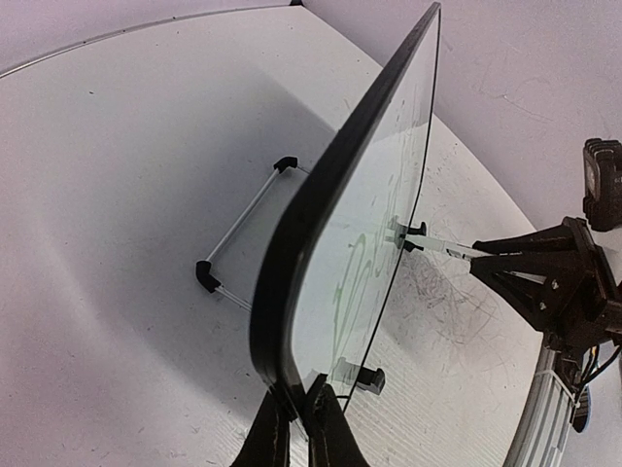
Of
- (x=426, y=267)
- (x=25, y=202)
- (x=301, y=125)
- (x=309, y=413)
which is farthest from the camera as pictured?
(x=301, y=125)

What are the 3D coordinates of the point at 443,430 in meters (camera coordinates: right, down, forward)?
(0.135, 0.194, 0.256)

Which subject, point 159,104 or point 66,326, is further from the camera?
point 159,104

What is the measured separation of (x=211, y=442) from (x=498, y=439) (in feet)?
0.997

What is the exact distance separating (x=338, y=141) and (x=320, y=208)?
0.066ft

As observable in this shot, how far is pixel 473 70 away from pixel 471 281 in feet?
1.210

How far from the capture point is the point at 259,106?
14.61 inches

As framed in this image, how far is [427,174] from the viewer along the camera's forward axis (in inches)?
17.15

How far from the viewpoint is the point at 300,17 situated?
54.9 centimetres

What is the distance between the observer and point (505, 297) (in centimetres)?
21.4

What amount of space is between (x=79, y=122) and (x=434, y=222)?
0.419 meters

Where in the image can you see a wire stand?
(235,228)

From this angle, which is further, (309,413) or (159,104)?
(159,104)

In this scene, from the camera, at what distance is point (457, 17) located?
44.4 cm

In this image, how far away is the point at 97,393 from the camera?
0.175 meters

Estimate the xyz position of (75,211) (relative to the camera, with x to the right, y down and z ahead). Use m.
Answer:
(-0.186, -0.013, 0.228)

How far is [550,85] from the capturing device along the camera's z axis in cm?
40.0

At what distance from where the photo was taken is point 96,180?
0.813 feet
